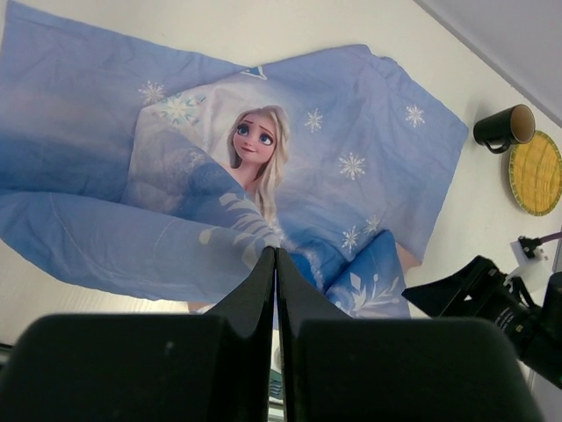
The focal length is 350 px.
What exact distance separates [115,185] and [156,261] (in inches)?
8.44

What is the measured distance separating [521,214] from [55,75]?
83.7 cm

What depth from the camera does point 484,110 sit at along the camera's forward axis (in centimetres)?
67.4

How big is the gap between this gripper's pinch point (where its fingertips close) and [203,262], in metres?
0.079

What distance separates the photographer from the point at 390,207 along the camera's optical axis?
553 millimetres

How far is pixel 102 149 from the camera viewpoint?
0.401 meters

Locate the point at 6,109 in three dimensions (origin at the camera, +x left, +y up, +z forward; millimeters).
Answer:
(295, 111, 366)

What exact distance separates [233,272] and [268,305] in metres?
0.117

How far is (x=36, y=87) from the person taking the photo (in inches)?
14.81

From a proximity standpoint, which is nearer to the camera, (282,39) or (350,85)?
(282,39)

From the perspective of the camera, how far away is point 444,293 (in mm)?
436

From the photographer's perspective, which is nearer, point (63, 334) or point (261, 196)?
point (63, 334)

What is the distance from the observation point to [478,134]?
2.135 feet

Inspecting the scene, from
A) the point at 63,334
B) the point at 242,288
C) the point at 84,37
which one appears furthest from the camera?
the point at 84,37

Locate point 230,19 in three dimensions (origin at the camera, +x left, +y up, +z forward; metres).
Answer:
(0.070, 0.263, 0.467)

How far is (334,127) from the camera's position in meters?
0.523

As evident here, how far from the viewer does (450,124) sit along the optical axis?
0.632 m

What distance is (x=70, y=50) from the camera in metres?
0.390

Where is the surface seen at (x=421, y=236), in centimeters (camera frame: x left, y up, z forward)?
(-24.3, -4.2, 59.6)

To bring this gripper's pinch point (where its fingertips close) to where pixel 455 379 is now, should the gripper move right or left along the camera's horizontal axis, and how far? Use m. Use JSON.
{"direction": "right", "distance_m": 0.019}

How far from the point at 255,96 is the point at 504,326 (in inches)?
16.36

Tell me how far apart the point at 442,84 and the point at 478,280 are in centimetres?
38.5

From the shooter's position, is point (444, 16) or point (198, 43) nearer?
point (198, 43)

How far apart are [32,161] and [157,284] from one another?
0.258m

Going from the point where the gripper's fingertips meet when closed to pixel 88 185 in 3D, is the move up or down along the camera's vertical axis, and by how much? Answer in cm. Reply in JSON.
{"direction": "up", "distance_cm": 4.9}

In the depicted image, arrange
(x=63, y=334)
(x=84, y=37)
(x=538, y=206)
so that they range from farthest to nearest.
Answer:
(x=538, y=206), (x=84, y=37), (x=63, y=334)

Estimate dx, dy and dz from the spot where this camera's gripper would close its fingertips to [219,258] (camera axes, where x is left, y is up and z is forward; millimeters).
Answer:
(34, -9, 56)
